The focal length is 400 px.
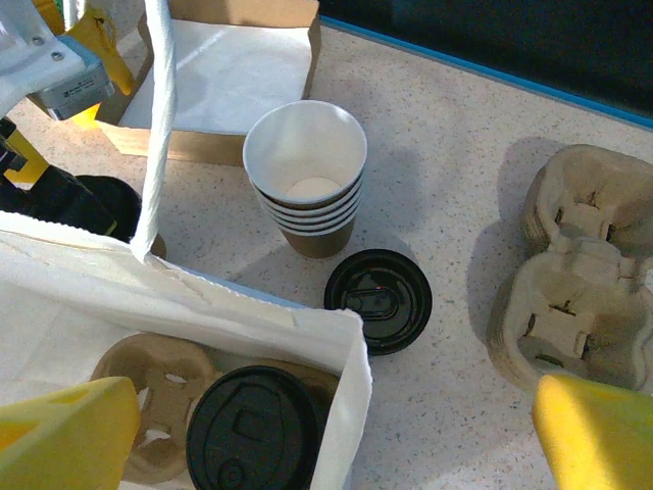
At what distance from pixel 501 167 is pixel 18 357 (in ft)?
1.665

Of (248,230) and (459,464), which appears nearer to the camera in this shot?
(459,464)

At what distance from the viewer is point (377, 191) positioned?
428 mm

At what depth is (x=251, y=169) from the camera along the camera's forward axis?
28.3 cm

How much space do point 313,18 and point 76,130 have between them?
31.9cm

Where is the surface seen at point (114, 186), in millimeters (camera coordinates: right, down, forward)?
(-176, -52, 327)

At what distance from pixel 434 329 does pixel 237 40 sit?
42.6cm

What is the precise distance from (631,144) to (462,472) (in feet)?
1.277

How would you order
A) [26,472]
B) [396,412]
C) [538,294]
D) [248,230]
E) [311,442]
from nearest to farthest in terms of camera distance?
[26,472], [311,442], [538,294], [396,412], [248,230]

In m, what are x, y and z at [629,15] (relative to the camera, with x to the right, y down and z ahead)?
(0.296, -0.230, 0.390)

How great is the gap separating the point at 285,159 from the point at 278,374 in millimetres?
175

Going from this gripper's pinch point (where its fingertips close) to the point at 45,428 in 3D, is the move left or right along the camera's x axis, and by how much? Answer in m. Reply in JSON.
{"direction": "left", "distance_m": 0.050}

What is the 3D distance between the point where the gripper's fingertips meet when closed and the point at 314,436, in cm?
16.5

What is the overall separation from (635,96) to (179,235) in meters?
0.529

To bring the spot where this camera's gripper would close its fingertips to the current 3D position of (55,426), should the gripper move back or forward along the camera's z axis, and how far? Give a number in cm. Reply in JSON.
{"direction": "back", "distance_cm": 2.4}

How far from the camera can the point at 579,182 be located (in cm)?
35.2

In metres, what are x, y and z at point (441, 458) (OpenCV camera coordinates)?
(0.092, 0.171, 0.324)

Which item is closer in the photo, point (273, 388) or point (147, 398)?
point (273, 388)

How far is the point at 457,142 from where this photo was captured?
448 millimetres

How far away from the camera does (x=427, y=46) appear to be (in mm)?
523

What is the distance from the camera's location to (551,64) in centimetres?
46.4

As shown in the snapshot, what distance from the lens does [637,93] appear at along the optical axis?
44.4 cm

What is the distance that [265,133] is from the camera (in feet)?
0.986

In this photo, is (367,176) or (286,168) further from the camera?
(367,176)

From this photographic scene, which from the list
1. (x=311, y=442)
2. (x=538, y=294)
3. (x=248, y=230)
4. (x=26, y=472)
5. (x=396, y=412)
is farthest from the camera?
(x=248, y=230)

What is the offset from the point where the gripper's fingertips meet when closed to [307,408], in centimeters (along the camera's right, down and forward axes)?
(-1.4, 6.3, 15.1)

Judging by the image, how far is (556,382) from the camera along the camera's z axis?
85 millimetres
